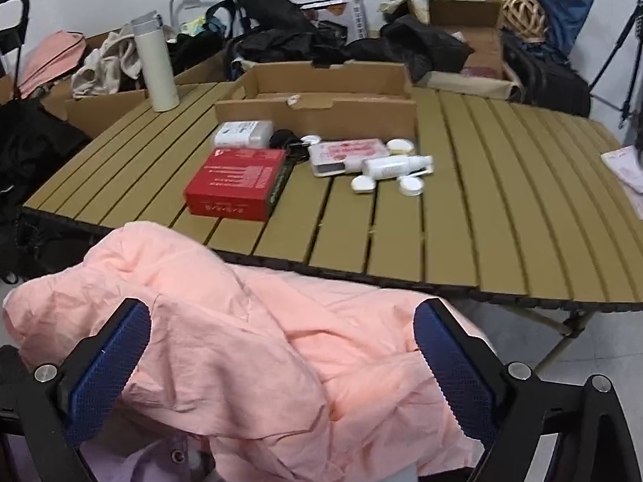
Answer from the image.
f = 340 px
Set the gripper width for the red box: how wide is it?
about 4.5 inches

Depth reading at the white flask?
about 25.2 inches

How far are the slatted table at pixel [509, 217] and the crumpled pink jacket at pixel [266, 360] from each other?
about 13.7 inches

